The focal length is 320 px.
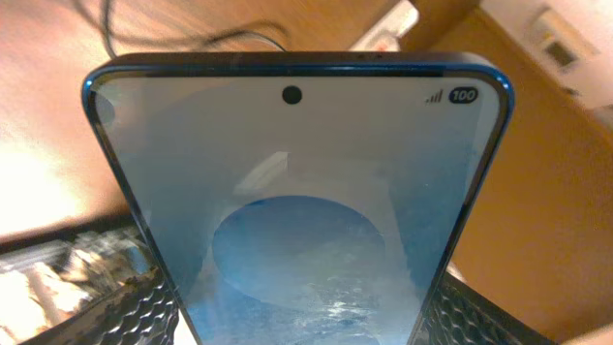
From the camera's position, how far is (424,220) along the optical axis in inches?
2.76

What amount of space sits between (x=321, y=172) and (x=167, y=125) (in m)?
0.031

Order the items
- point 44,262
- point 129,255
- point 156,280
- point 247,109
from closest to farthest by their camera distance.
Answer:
point 247,109
point 156,280
point 44,262
point 129,255

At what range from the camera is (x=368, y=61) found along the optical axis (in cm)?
5.3

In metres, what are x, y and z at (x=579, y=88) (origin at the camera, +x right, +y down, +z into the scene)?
(0.616, -0.189, 0.700)

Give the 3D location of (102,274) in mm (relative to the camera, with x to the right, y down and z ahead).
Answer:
(-326, 163, 498)

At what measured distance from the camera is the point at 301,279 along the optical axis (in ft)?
0.273

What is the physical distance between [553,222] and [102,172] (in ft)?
3.101

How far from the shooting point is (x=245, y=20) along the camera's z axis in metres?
0.314

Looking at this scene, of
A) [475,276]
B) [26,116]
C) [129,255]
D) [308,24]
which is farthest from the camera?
[475,276]

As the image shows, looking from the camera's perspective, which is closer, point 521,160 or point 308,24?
point 308,24

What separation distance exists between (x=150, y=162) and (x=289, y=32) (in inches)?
14.00

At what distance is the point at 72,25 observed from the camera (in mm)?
213

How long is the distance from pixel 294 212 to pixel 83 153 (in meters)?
0.347

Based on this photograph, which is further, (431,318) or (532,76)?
(532,76)

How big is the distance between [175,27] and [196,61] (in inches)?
10.01

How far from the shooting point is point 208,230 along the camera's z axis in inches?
2.92

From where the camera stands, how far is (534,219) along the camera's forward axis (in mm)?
778

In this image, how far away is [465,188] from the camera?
0.065 metres

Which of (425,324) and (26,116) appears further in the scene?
(26,116)

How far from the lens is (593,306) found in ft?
2.428

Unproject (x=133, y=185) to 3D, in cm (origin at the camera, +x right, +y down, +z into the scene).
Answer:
(-3.8, 0.3, 6.8)
